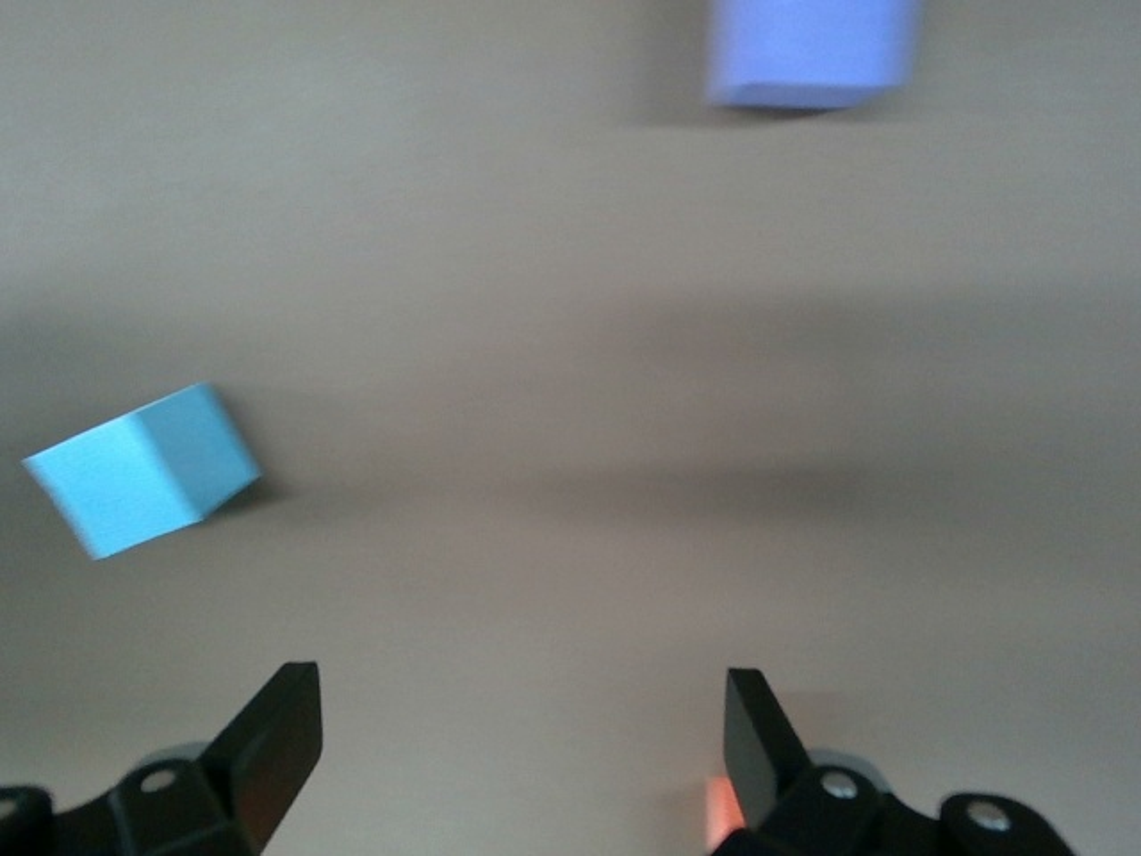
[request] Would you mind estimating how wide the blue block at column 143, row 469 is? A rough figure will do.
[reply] about 6 centimetres
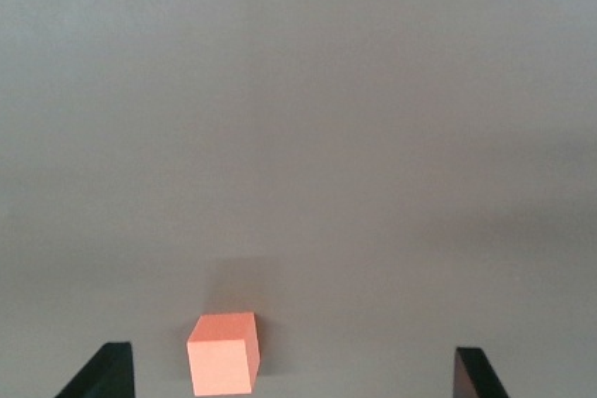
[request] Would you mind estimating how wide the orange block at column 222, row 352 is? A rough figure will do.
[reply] about 8 centimetres
